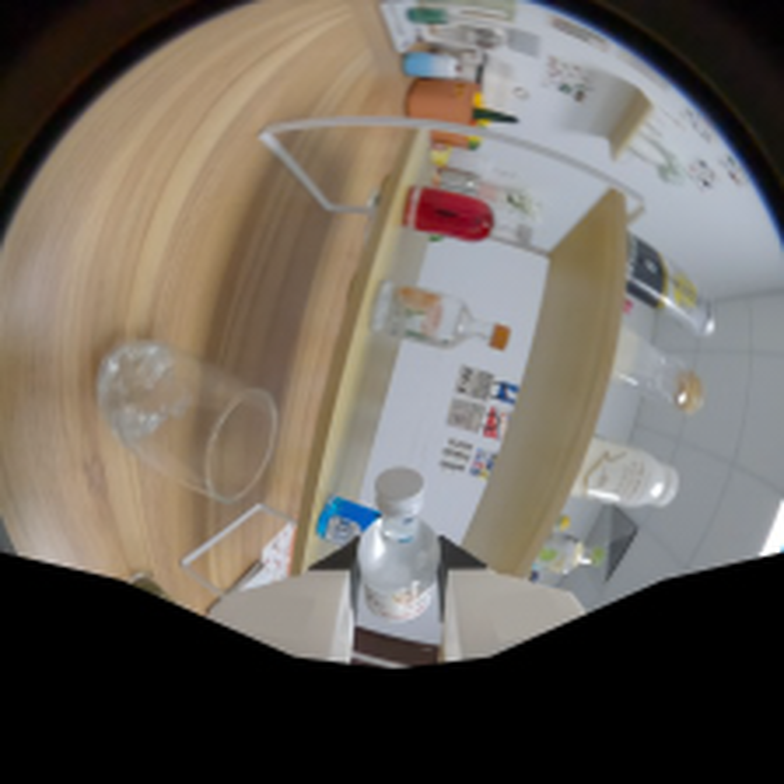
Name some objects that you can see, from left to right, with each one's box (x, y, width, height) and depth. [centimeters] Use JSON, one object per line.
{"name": "clear drinking glass", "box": [98, 340, 178, 164], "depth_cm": 11.2}
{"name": "red bottle", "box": [402, 186, 92, 56], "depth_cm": 19.4}
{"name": "white bottle", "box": [570, 438, 109, 70], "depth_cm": 18.1}

